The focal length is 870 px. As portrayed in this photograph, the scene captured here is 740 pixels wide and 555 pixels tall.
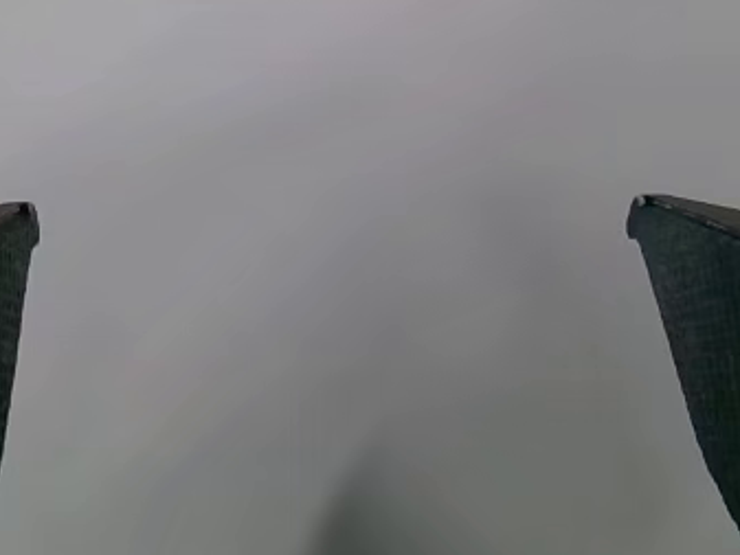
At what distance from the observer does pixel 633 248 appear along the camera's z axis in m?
0.153

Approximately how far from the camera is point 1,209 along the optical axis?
0.095 metres

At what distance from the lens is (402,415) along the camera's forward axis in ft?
0.474

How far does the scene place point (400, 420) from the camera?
144mm

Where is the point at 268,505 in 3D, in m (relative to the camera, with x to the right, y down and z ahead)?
(-0.016, 0.035, 0.136)

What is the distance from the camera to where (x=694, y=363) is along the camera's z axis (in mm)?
94

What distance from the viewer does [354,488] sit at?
138mm

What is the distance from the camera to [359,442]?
14.2 centimetres

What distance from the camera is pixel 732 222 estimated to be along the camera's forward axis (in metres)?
0.090

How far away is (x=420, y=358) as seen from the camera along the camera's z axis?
0.491ft
